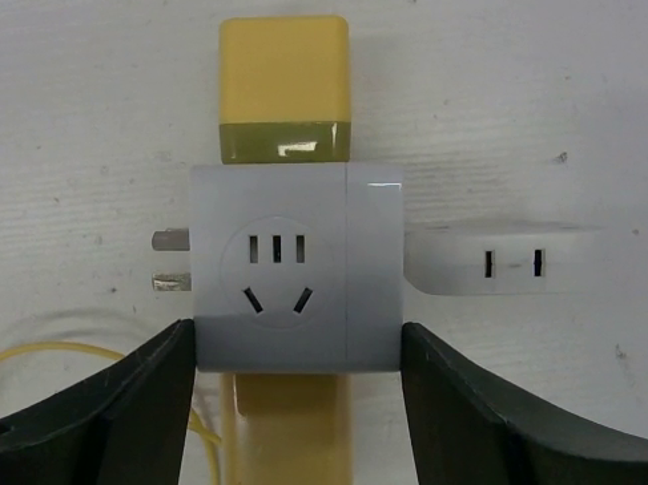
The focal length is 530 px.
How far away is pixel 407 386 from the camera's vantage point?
0.14 meters

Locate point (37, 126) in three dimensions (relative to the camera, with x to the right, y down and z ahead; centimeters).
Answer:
(-10.8, -4.4, 19.5)

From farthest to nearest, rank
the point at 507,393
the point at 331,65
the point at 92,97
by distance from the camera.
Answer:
the point at 92,97 → the point at 331,65 → the point at 507,393

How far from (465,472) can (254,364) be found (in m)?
0.07

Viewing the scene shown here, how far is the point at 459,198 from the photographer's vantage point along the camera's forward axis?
20.2cm

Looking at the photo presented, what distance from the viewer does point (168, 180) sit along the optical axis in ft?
0.65

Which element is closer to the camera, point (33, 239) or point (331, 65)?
point (331, 65)

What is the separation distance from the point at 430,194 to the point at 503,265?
44 millimetres

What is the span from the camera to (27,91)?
0.636ft

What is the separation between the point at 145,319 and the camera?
0.20 metres

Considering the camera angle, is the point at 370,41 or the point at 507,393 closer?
the point at 507,393

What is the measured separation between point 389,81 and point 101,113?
0.11 m

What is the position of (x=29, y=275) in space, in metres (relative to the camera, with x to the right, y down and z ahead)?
(-0.116, 0.013, 0.200)

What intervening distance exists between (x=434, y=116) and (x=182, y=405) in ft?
0.45

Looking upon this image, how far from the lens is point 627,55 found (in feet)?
0.65

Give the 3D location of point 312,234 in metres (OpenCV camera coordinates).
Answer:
(-0.003, -0.002, 0.140)

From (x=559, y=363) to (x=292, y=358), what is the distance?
4.87 inches

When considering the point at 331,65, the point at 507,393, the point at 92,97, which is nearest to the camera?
the point at 507,393

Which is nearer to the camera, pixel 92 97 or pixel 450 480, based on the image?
pixel 450 480

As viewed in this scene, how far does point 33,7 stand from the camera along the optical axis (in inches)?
7.52

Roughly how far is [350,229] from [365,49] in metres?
0.09

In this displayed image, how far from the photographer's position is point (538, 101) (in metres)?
0.20

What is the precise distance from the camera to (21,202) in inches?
7.79
